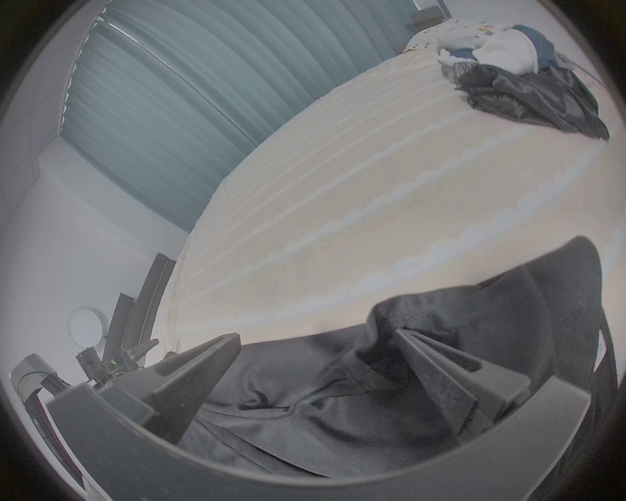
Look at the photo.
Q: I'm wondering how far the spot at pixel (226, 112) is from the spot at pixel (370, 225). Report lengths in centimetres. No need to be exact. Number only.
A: 161
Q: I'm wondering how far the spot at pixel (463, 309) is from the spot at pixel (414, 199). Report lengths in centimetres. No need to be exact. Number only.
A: 11
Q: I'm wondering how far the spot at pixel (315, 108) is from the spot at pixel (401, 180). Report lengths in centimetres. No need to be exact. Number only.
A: 79
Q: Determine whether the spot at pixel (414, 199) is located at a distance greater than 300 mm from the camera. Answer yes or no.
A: No.
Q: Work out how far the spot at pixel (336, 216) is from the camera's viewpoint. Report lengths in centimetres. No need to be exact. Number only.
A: 19
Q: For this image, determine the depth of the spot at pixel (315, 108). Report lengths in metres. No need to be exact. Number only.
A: 0.66
